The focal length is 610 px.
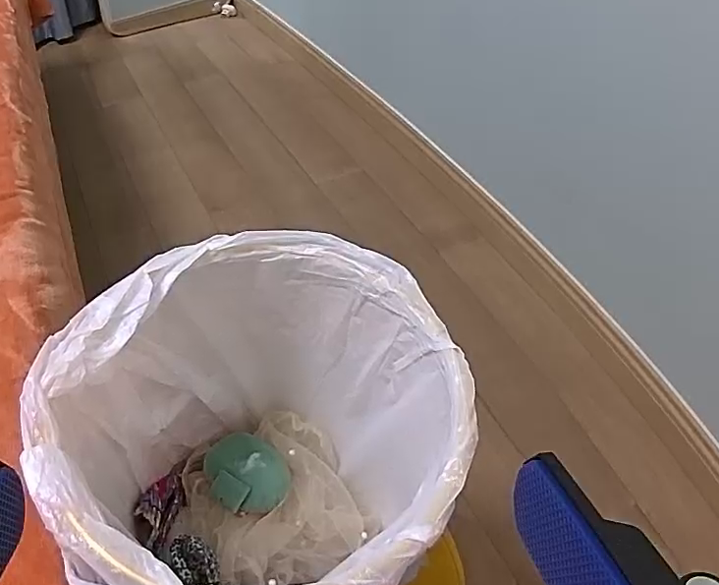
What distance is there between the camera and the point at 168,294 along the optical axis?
38.0cm

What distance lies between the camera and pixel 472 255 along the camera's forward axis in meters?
1.17

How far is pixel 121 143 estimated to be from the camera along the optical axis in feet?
4.57

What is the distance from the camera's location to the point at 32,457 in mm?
271

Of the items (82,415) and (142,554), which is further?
(82,415)

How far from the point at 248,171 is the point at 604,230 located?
2.522 ft

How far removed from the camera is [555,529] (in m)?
0.10

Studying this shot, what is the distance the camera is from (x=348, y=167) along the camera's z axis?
4.427ft

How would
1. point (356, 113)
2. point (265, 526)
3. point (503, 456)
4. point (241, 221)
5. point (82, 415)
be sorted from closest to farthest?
point (82, 415) → point (265, 526) → point (503, 456) → point (241, 221) → point (356, 113)

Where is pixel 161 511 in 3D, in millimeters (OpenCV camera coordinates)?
(-149, 171, 434)

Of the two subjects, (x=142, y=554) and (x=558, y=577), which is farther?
(x=142, y=554)

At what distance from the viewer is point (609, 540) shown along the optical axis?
0.276ft

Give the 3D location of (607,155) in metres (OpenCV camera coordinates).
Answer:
(0.394, -0.211, 0.889)

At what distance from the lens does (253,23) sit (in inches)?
74.85

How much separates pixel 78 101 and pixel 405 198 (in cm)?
98.3

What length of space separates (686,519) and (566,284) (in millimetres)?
458

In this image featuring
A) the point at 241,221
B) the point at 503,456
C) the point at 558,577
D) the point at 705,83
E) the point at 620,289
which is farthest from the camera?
the point at 241,221

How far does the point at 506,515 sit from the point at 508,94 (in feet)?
2.31

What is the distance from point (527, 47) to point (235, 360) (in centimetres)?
77.7

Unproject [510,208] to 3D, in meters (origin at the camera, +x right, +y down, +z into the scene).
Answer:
(0.295, -0.160, 1.158)

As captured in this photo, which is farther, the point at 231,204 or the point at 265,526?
the point at 231,204

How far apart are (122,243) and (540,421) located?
844 millimetres

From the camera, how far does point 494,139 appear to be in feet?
3.69
